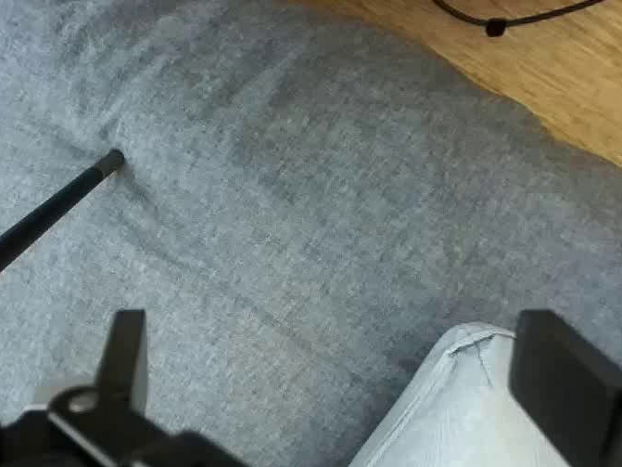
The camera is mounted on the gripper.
1. How far does the camera sit from point (202, 239)? (Unit: millimetres)
736 millimetres
2. What is the depth value of point (587, 428)? (Unit: millimetres)
139 millimetres
3. Depth of point (58, 171) minus depth of point (604, 360)? (Unit: millimetres)
614 millimetres
4. point (546, 273) further than 300 millimetres from cam
True or false?
True
